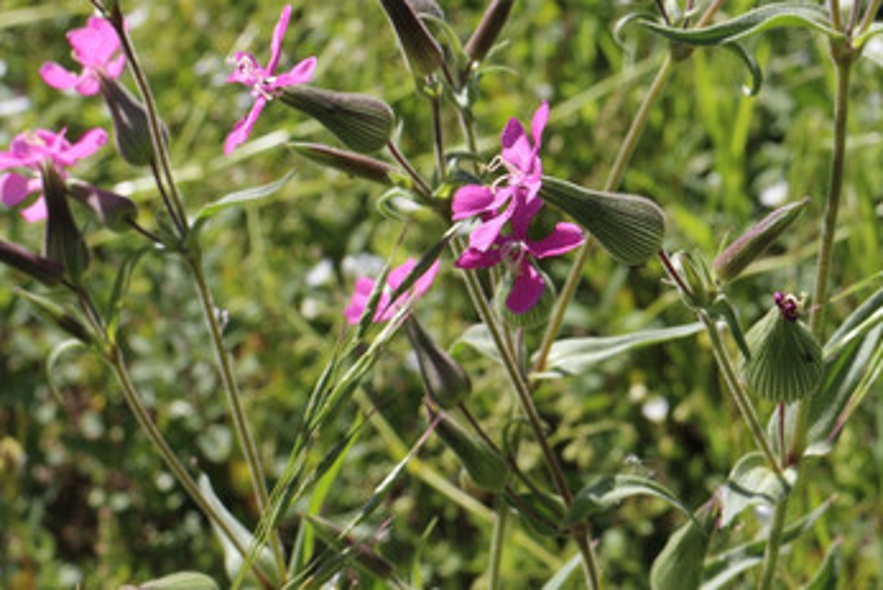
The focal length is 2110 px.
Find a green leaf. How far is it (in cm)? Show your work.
Position in the image: (616, 496)
Endpoints: (570, 504), (682, 501)
Apparent size = sqrt((682 - 570)^2 + (504 - 501)^2) = 112 px
True size: about 1.5 cm
Depth = focal length * true size / apparent size = 2110 * 1.5 / 112 = 28.3 cm
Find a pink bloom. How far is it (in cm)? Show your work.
Position in the image: (264, 80)
Endpoints: (225, 154), (289, 6)
Apparent size = sqrt((289 - 225)^2 + (154 - 6)^2) = 161 px
True size: about 2.1 cm
Depth = focal length * true size / apparent size = 2110 * 2.1 / 161 = 27.5 cm
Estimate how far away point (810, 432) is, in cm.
30.2
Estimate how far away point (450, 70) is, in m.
0.282
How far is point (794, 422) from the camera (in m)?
0.301
